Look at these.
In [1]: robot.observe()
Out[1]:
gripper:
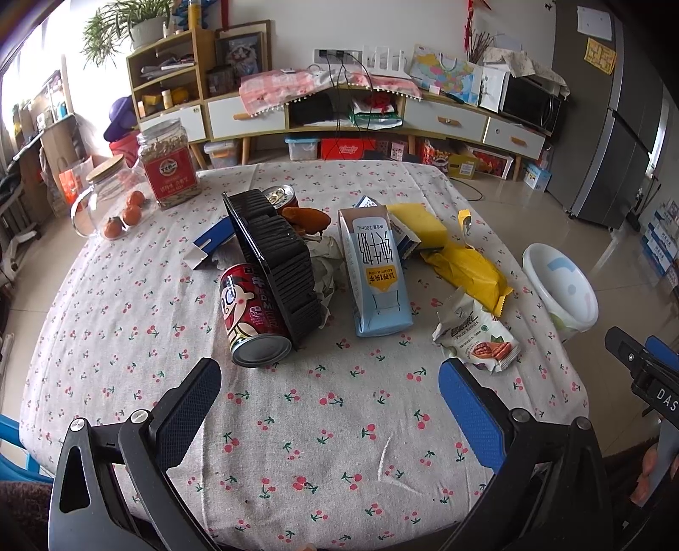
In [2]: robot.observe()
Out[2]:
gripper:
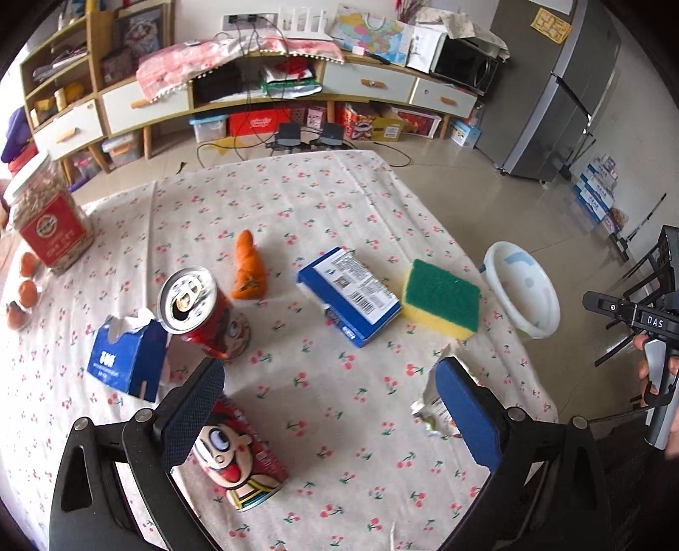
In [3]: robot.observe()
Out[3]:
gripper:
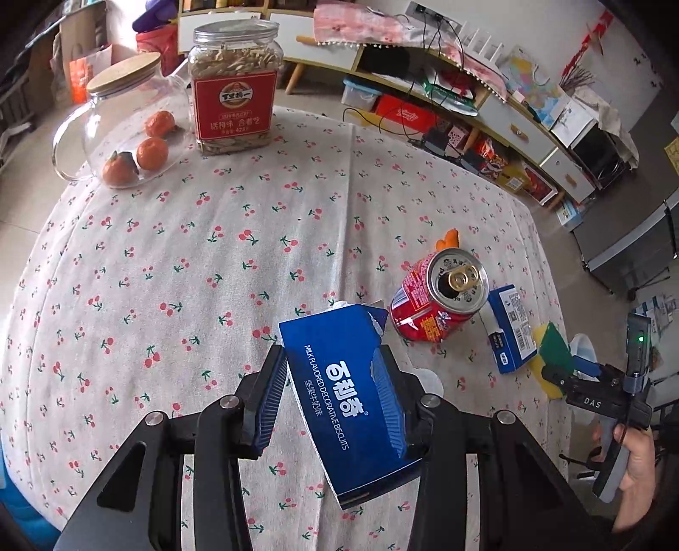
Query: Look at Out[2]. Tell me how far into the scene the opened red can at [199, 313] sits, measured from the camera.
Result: About 15.1 centimetres.
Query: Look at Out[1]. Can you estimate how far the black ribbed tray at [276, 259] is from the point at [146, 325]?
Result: Just about 20.0 centimetres.
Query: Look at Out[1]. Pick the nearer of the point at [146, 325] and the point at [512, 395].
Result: Closer: the point at [512, 395]
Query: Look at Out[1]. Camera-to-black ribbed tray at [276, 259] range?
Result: The black ribbed tray at [276, 259] sits about 15.6 centimetres away.
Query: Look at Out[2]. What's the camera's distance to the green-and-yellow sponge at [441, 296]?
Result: The depth is 24.8 centimetres.
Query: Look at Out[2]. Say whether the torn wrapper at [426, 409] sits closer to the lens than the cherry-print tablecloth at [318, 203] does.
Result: yes
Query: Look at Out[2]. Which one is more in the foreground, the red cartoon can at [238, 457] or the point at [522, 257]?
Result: It looks like the red cartoon can at [238, 457] is nearer.
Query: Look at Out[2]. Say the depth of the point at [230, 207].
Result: Looks like 30.8 centimetres.
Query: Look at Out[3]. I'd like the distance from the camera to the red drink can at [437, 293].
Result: The red drink can at [437, 293] sits about 15.8 centimetres away.
